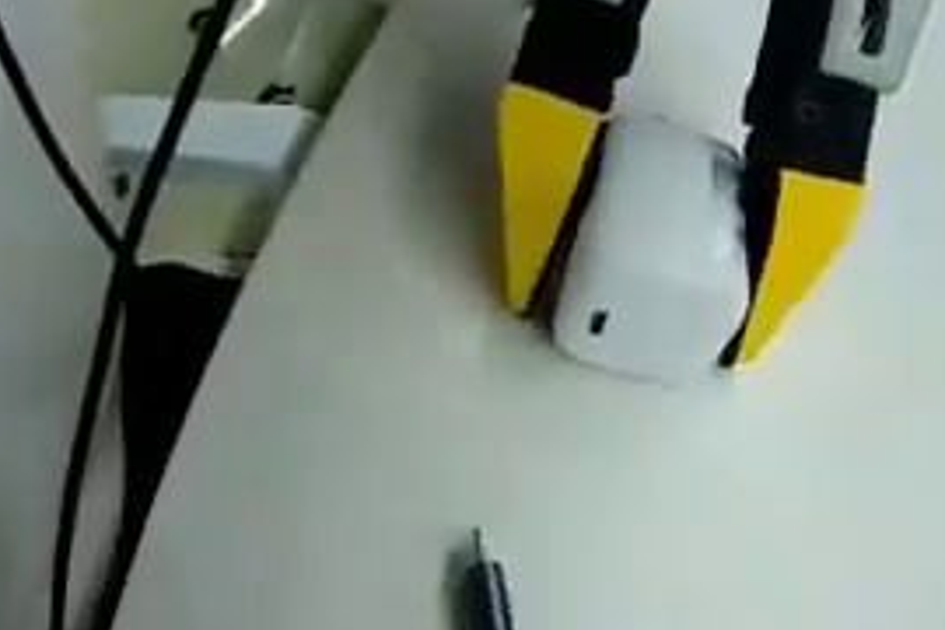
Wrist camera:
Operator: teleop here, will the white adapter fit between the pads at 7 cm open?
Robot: Yes.
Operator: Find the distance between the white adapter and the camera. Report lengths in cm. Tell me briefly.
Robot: Looks like 13.9 cm.
